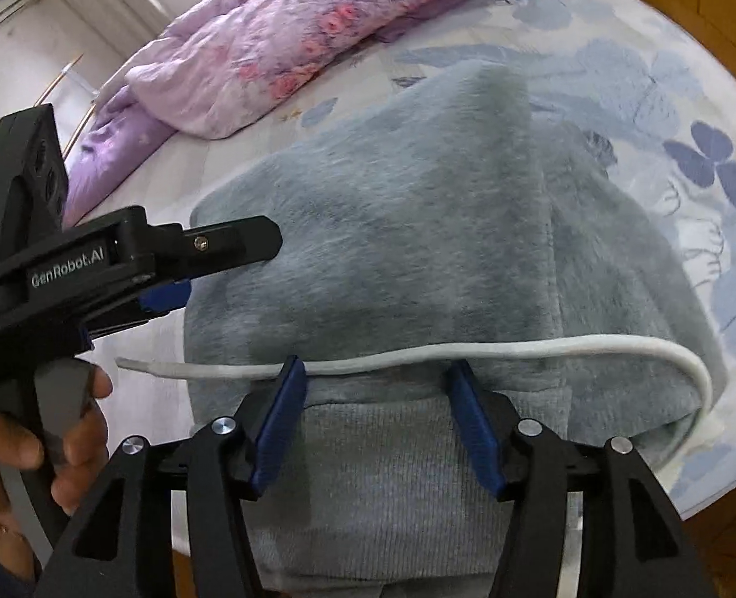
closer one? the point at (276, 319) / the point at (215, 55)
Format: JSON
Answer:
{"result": "point at (276, 319)"}
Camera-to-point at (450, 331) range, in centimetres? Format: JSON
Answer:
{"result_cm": 10.1}
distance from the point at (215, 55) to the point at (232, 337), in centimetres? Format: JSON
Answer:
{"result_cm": 58.6}
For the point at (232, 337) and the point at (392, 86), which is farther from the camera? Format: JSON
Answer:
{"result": "point at (392, 86)"}
